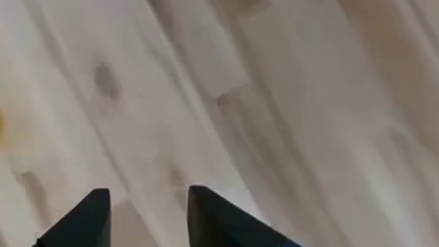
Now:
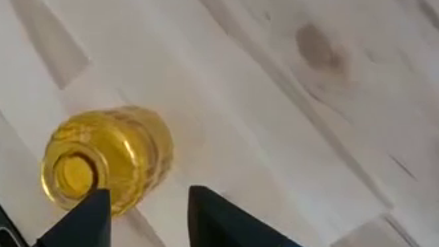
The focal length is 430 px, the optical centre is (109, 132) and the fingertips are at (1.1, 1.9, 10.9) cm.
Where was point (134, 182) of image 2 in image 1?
out of view
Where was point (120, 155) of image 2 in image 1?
out of view
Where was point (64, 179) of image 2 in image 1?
out of view
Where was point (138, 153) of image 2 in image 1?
out of view
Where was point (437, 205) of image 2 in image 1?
[156, 195]
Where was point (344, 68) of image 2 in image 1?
[118, 97]
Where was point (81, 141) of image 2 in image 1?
out of view
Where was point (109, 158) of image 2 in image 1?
out of view
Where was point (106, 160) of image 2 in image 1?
out of view
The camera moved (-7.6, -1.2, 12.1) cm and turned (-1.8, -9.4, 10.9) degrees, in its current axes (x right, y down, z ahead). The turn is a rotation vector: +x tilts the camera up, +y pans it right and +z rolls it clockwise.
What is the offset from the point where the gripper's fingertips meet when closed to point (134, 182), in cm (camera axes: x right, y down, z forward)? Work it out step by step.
In image 1: out of view, so can't triangulate
Depth by eye ≈ 22.6 cm
Right of the camera = (x - centre x) * depth / focal length = (134 - 109) * 22.6 / 430 = 1.3 cm
Down from the camera = (y - centre y) * depth / focal length = (182 - 132) * 22.6 / 430 = 2.6 cm
From the fingertips = (right, down, depth) - fingertips = (1.3, 2.6, 22.6) - (1.1, 1.9, 10.9) = (0.2, 0.7, 11.7) cm
Between the fingers? no
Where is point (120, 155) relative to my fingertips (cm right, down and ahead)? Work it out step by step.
In image 1: out of view, so can't triangulate
Depth by eye ≈ 22.0 cm
Right of the camera = (x - centre x) * depth / focal length = (120 - 109) * 22.0 / 430 = 0.6 cm
Down from the camera = (y - centre y) * depth / focal length = (155 - 132) * 22.0 / 430 = 1.2 cm
From the fingertips = (right, down, depth) - fingertips = (0.6, 1.2, 22.0) - (1.1, 1.9, 10.9) = (-0.5, -0.7, 11.1) cm
Between the fingers? no
